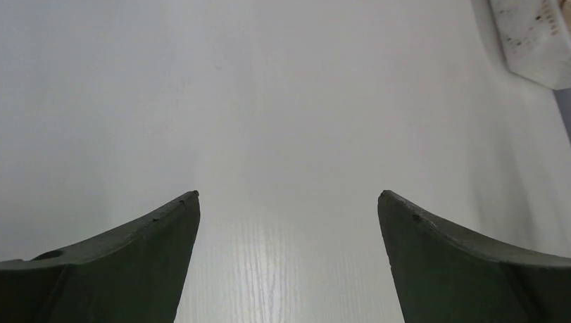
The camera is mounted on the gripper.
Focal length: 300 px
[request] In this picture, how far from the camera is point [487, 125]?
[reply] roughly 48cm
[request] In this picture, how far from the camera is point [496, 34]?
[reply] roughly 59cm
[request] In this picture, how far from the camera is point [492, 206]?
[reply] roughly 42cm
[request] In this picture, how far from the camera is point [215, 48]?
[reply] roughly 28cm
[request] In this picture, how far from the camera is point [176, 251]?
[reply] roughly 12cm
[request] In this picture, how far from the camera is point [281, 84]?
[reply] roughly 30cm
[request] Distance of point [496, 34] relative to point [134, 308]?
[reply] roughly 74cm
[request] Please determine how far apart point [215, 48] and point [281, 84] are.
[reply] roughly 7cm
